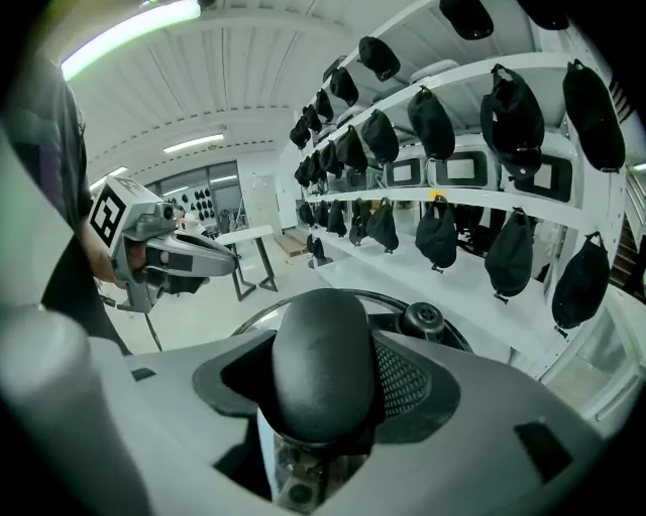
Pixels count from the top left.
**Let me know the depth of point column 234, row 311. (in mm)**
1530 mm

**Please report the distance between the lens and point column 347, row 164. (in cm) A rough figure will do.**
75 cm

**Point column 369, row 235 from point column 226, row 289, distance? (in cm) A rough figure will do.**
212 cm

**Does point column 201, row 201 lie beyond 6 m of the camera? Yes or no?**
no

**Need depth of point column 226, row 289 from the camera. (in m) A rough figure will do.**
1.99 m

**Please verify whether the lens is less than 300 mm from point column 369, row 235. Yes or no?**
no

